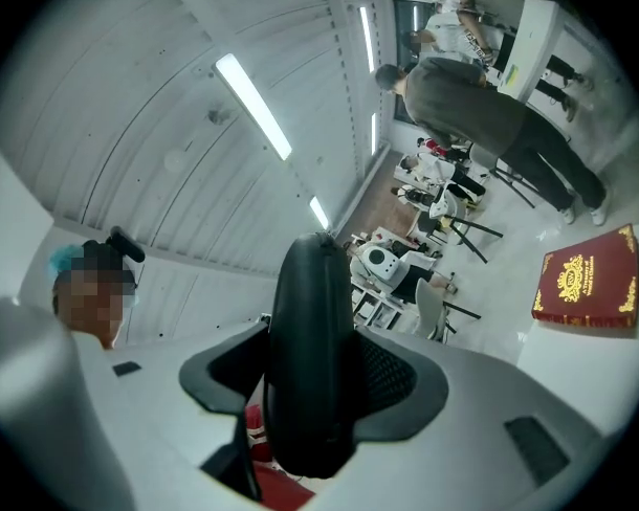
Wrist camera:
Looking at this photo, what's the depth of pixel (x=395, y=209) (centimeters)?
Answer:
441 cm
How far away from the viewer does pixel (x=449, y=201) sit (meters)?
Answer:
1.52 m
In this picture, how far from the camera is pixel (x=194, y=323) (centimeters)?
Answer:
208 cm
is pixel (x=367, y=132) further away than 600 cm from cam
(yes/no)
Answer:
No
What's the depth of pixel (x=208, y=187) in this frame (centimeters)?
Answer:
140 cm
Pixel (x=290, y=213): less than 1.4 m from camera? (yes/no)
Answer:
No
